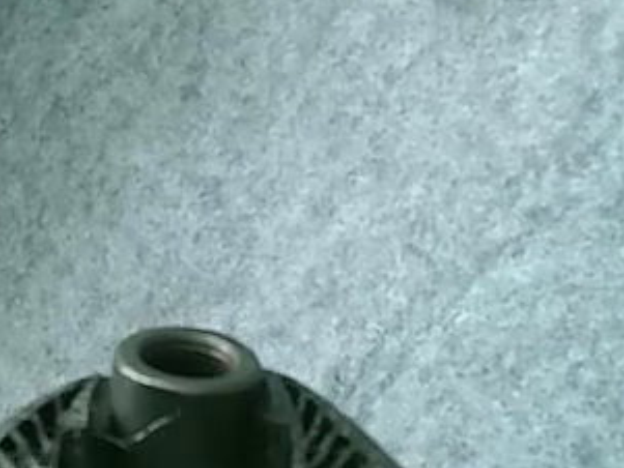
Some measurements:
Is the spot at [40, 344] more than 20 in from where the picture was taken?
No.
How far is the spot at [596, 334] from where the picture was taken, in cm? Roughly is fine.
About 18 cm.
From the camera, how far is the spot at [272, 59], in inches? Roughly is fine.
About 10 in.
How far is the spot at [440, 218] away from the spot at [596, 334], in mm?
About 41 mm.
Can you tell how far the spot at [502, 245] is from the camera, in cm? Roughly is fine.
About 20 cm.
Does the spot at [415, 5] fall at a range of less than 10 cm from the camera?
No.
